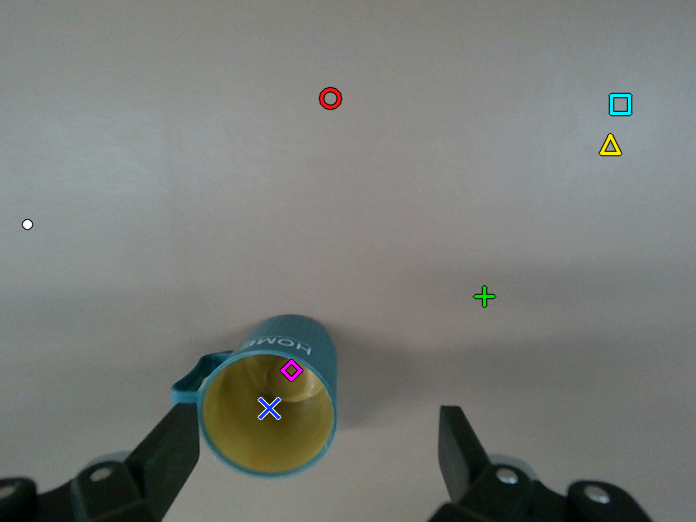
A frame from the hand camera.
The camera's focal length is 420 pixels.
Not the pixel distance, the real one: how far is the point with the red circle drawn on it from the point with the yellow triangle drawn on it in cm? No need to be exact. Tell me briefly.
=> Around 22 centimeters, point to point.
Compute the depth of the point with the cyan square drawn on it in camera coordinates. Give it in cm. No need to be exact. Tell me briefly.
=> The depth is 32 centimeters.
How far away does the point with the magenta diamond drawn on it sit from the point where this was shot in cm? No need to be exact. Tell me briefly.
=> It's roughly 34 centimeters from the lens.
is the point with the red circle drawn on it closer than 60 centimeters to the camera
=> yes
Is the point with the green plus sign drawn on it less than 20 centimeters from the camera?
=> no
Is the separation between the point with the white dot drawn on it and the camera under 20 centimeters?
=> no
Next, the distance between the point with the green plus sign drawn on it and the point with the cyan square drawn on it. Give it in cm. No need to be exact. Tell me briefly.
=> ~18 centimeters
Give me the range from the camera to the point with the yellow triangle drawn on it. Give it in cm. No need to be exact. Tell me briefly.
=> Looks like 32 centimeters.
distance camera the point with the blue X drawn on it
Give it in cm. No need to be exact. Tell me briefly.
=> Estimated at 33 centimeters.
